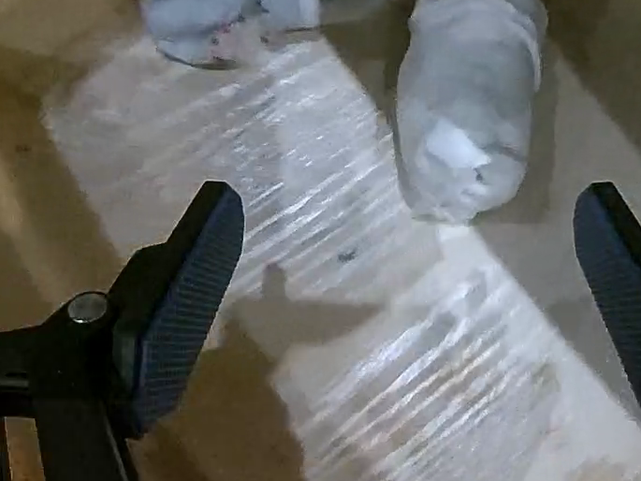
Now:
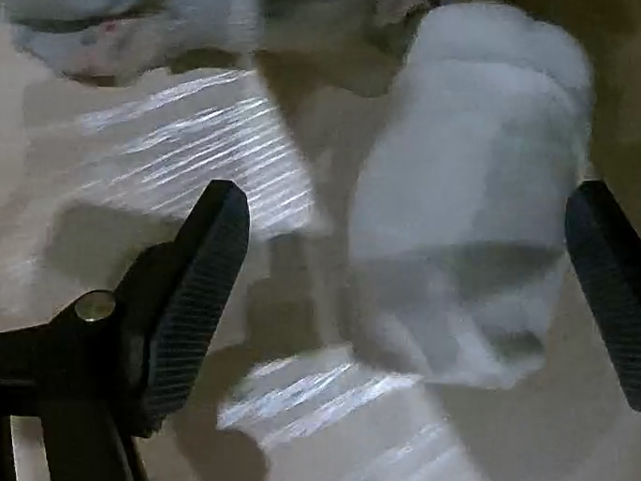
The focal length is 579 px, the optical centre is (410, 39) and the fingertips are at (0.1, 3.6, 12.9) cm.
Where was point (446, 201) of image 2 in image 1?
[451, 93]
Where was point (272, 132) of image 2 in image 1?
[343, 75]
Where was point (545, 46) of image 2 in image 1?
out of view
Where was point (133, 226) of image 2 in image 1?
[263, 152]
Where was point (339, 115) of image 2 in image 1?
[383, 54]
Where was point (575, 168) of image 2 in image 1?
[531, 57]
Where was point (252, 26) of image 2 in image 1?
[315, 10]
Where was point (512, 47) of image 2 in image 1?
out of view
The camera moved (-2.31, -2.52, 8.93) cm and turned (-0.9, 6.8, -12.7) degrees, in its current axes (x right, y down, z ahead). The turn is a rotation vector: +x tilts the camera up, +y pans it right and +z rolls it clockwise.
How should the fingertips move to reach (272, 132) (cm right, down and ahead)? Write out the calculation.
Match in image 1: (343, 75)
Lens distortion: small
Corrected for the turn = (343, 75) rotated by (0.9, -6.8, 12.7) degrees = (267, 43)
Shift in y = 43 - 132 = -89 px
Pixels from centre = 43 - 39 = 4 px
Depth = (focal length × move down - pixels from centre × move ahead) / shift = (579 × (-2.52) - 4 × 8.93) / (-89) = (-1459.08 - 35.72) / (-89) = -1494.8 / (-89) = 16.8 cm
Right of the camera = (x - centre x) × depth / focal length = (272 - 410) × 16.8 / 579 = -4.0 cm
Down from the camera = (y - centre y) × depth / focal length = (132 - 39) × 16.8 / 579 = 2.7 cm
Offset = (right, down, depth) - fingertips = (-4.0, 2.7, 16.8) - (0.1, 3.6, 12.9) = (-4.1, -0.9, 3.9) cm
Would closing now pinch that exact spot? no
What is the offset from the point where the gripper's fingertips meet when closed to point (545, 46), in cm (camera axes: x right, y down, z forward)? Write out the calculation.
Match in image 1: out of view, so can't triangulate
Depth ≈ 14.3 cm
Right of the camera = (x - centre x) × depth / focal length = (545 - 410) × 14.3 / 579 = 3.3 cm
Down from the camera = (y - centre y) × depth / focal length = (46 - 39) × 14.3 / 579 = 0.2 cm
Offset = (right, down, depth) - fingertips = (3.3, 0.2, 14.3) - (0.1, 3.6, 12.9) = (3.2, -3.4, 1.4) cm
Would closing now pinch that exact spot? no
